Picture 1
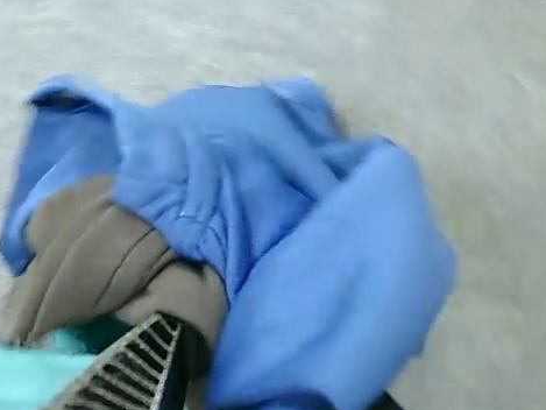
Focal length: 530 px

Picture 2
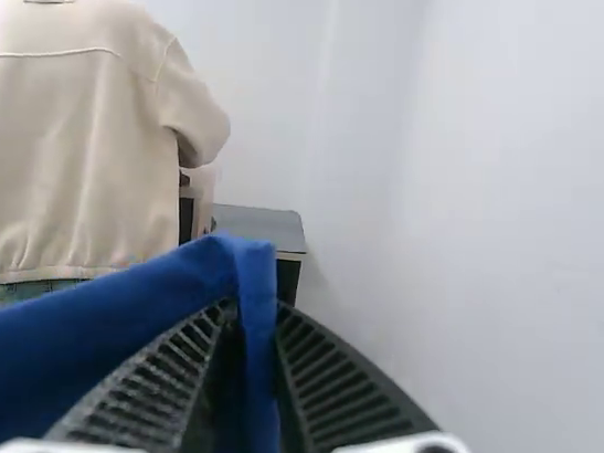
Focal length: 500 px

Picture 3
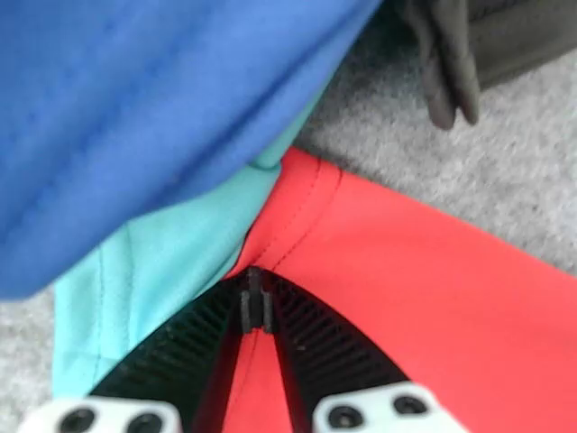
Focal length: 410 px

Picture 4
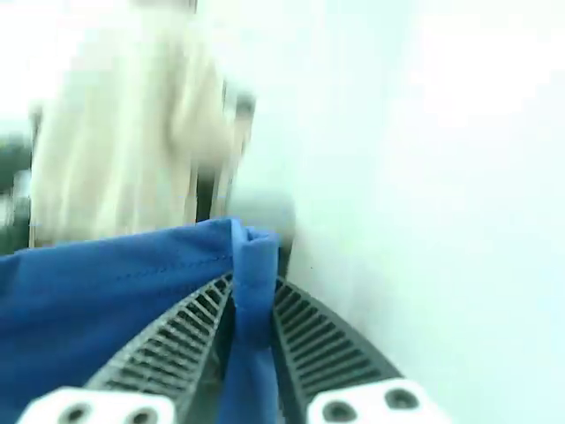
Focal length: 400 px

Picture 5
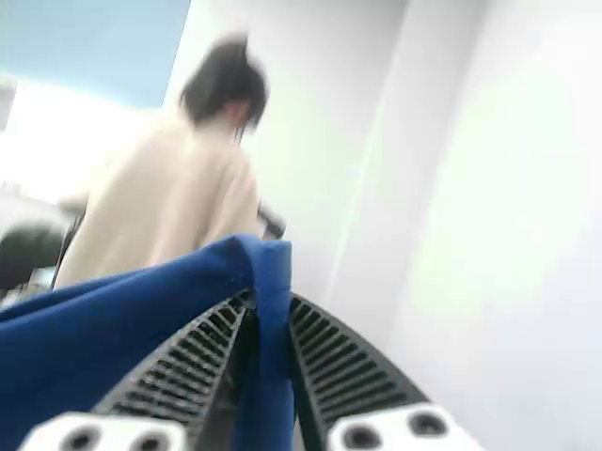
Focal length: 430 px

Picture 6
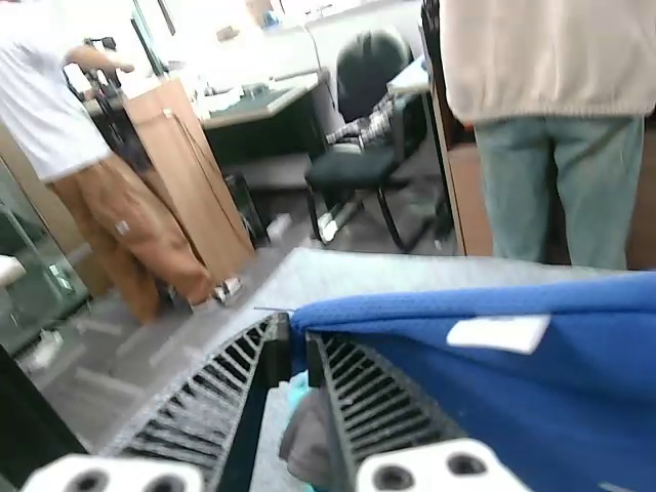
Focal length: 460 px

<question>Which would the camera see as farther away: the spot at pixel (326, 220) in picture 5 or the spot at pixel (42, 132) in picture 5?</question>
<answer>The spot at pixel (42, 132) in picture 5</answer>
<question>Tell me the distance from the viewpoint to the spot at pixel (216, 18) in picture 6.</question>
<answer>~91.7 in</answer>
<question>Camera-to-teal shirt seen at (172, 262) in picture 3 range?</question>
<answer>~4.6 in</answer>
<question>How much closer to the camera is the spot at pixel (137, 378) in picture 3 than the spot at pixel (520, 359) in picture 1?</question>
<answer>9.5 in</answer>
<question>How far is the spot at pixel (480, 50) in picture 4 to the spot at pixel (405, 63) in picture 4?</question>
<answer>~13.2 in</answer>
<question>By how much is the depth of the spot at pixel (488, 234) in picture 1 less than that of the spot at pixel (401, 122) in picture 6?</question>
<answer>58.4 in</answer>
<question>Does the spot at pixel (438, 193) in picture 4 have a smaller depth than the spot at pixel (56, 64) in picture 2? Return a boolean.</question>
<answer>False</answer>
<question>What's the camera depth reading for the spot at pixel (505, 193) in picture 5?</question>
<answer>~39.9 in</answer>
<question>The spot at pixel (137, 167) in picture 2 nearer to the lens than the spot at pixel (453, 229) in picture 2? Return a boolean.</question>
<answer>True</answer>
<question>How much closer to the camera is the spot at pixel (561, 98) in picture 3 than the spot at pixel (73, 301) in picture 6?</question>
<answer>94.1 in</answer>
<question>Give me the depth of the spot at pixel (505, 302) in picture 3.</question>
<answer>~5.4 in</answer>
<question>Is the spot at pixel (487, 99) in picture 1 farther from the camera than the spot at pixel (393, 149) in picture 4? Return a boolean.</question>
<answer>False</answer>
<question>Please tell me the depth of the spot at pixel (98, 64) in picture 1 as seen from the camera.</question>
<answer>~14.9 in</answer>
